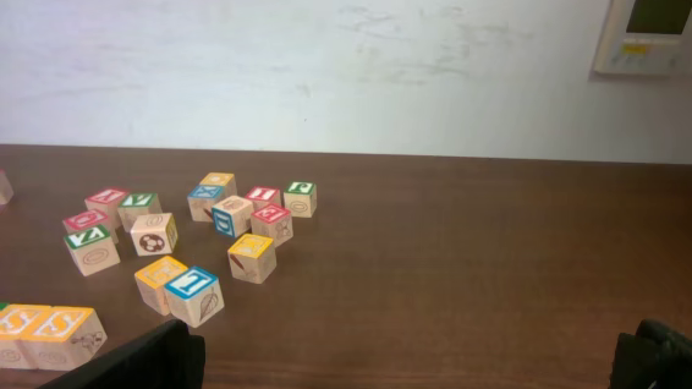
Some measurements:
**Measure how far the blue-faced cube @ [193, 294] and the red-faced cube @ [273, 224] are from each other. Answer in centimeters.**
Around 11.0 centimeters.

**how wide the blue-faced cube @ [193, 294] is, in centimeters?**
Around 4.3 centimeters.

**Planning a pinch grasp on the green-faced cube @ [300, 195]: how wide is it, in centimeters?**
Around 3.5 centimeters.

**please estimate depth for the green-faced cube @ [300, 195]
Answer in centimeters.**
Around 44.2 centimeters.

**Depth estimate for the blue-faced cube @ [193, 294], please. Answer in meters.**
Around 0.301 meters.

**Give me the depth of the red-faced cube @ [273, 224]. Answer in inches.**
Around 15.5 inches.

